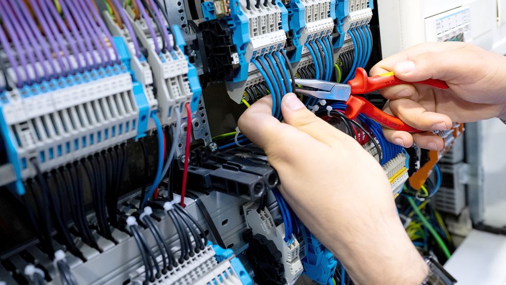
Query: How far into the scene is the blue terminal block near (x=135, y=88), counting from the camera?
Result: Approximately 39 cm.
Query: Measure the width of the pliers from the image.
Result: Approximately 6 cm.
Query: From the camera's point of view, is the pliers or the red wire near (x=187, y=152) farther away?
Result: The pliers.
